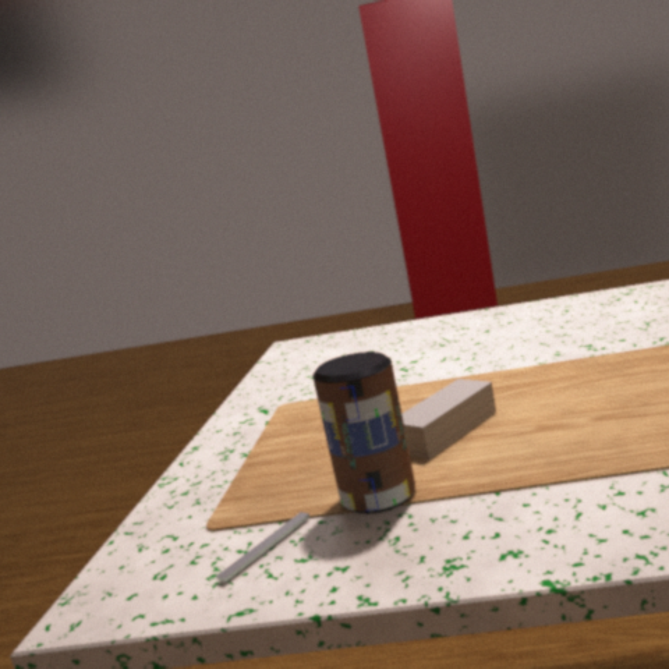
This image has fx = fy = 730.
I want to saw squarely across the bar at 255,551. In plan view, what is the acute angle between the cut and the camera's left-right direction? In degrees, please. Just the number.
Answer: 42
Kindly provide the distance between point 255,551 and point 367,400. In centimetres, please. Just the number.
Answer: 15
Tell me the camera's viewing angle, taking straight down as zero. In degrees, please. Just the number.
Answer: 76
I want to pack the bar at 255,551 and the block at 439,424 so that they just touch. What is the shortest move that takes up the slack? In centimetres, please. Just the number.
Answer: 12
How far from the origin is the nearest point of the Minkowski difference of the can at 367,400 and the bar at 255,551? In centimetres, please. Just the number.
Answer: 3
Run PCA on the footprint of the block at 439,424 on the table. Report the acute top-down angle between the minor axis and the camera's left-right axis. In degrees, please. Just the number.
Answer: 48
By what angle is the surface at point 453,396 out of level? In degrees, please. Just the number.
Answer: 1
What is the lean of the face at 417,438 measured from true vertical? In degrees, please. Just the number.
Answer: 1
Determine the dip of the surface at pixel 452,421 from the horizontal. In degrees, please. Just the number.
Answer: 90
